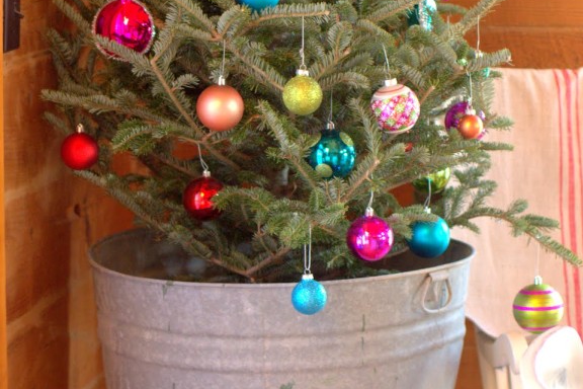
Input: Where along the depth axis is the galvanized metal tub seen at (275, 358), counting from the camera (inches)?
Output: Approximately 86.1in.
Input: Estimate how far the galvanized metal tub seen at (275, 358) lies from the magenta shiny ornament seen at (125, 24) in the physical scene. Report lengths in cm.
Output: Around 48.1cm.
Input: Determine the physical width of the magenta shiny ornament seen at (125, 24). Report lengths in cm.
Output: Maybe 8.1cm.
